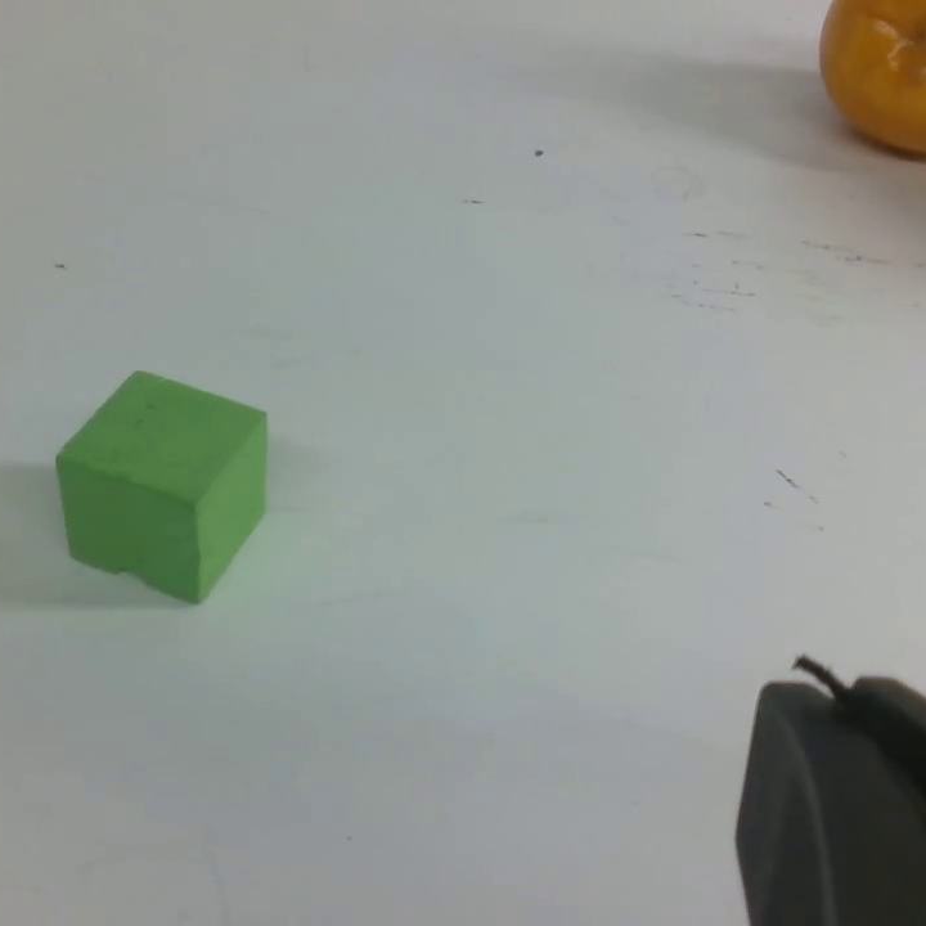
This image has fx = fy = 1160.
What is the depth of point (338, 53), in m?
0.494
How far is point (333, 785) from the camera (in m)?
0.244
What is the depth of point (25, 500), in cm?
29.5
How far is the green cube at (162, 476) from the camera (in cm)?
27.4
